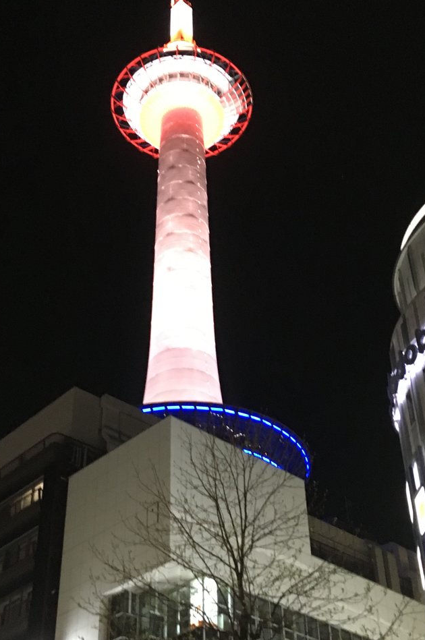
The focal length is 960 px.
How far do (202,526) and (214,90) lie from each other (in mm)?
60076

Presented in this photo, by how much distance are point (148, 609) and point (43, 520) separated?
24.5 feet

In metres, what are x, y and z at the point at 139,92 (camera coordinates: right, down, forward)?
(-6.03, -18.78, 79.56)

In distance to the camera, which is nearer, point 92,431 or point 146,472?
point 146,472

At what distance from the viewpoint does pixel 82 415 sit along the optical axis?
4966 centimetres

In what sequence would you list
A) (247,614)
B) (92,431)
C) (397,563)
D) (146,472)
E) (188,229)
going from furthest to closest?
(188,229) → (397,563) → (92,431) → (146,472) → (247,614)

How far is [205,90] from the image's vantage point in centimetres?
7841

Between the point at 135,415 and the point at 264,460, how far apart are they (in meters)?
8.84

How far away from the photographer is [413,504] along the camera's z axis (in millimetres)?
43014

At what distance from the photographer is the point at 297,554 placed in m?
41.7

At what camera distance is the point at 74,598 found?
40098mm

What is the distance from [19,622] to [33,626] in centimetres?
141

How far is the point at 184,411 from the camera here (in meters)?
54.1

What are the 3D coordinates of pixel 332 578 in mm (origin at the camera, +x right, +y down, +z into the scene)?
(5518, 11907, 44244)

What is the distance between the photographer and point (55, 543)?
4268 cm

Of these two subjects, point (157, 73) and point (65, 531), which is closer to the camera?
point (65, 531)

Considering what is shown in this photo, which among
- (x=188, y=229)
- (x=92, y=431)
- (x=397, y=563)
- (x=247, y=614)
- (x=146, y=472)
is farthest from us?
(x=188, y=229)

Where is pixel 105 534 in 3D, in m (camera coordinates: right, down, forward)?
(-4.53, 9.08, 40.58)

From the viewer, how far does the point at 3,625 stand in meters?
42.1

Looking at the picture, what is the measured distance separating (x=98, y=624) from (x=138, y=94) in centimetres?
5185

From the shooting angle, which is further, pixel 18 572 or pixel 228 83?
pixel 228 83

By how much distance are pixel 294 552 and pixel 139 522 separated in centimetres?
802

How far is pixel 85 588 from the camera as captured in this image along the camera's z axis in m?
39.8
